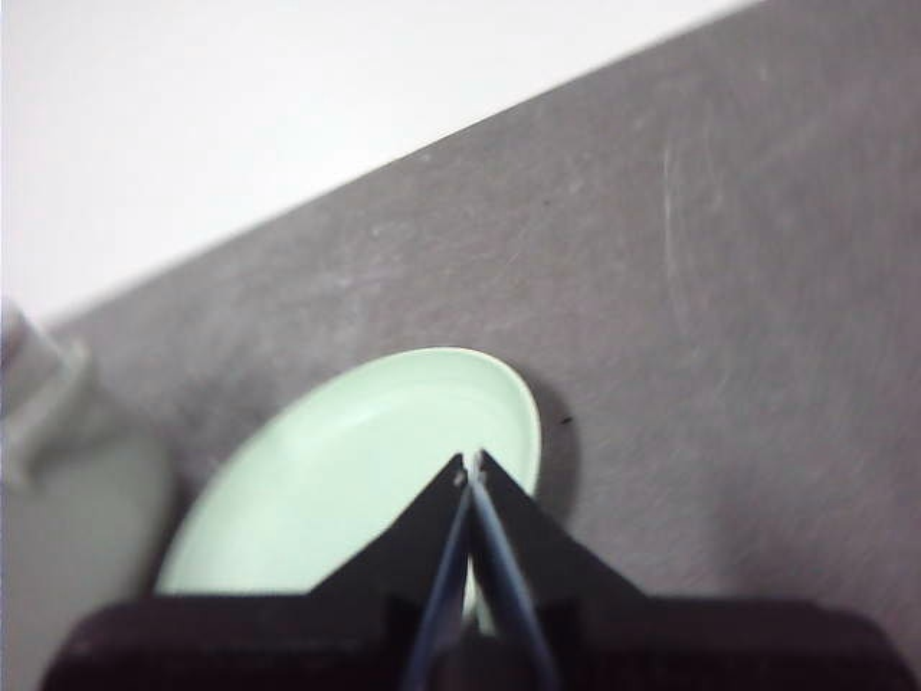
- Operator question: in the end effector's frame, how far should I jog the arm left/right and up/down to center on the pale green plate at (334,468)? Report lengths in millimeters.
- Go 76 mm left and 123 mm down.
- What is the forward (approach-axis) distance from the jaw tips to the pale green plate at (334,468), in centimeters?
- Approx. 19.5 cm.
